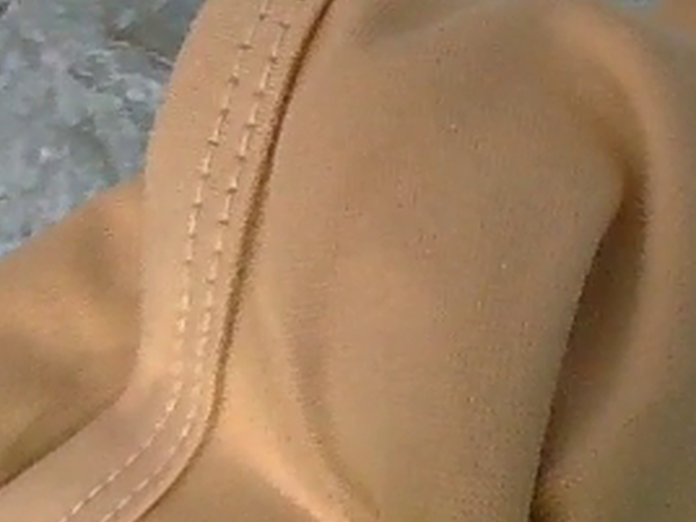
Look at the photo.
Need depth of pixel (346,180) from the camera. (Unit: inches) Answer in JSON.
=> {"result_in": 3.1}
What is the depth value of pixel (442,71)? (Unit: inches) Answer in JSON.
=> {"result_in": 3.0}
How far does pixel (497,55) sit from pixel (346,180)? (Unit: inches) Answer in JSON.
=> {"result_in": 0.6}
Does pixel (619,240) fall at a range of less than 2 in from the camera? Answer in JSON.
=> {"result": false}
